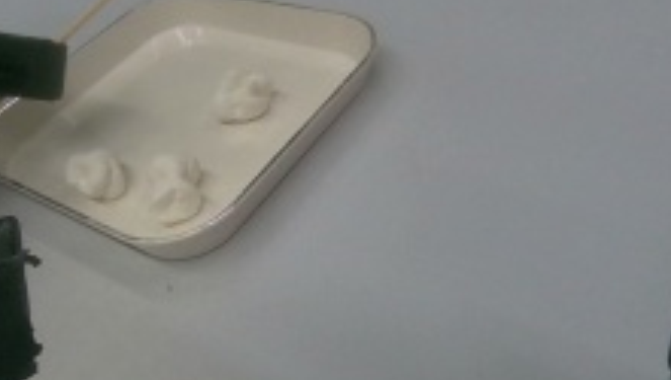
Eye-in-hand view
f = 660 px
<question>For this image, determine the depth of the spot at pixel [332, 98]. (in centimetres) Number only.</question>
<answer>26.5</answer>
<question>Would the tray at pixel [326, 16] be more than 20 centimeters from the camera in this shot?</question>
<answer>Yes.</answer>
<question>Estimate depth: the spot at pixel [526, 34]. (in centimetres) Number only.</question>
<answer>30.5</answer>
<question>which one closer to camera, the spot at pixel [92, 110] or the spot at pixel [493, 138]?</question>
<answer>spot at pixel [493, 138]</answer>
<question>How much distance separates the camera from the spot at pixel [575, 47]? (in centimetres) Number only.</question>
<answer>29.3</answer>
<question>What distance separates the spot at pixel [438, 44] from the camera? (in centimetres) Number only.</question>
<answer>31.2</answer>
